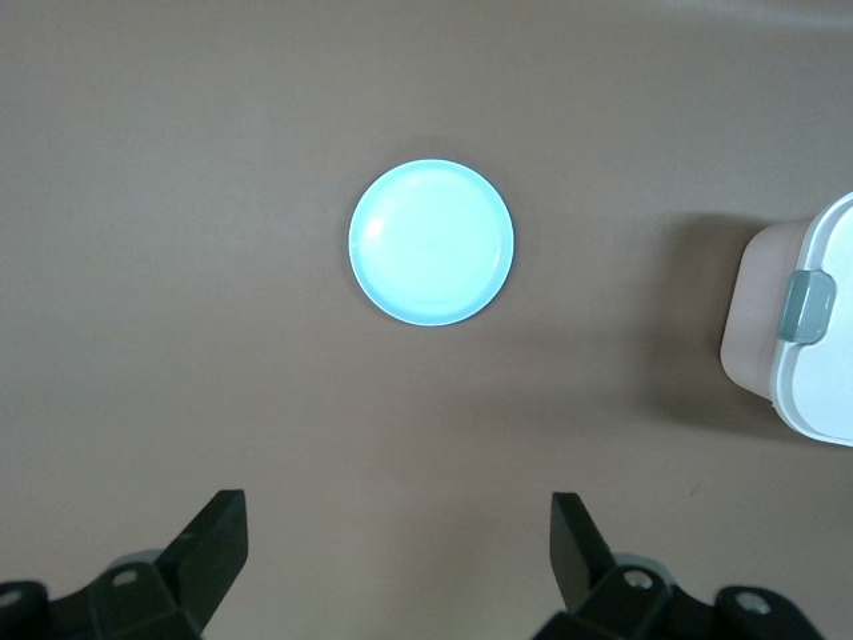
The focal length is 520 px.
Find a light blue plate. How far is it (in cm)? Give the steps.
Pixel: (431, 230)
Endpoints: (431, 160), (431, 326)
Size in pixels = 326 - 160 = 166 px
Real size ≈ 18.6 cm
Distance from the camera = focal length × real size / size in pixels = 520 × 18.6 / 166 = 58.3 cm
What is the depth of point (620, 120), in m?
0.59
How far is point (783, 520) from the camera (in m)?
0.65
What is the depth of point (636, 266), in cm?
61.0
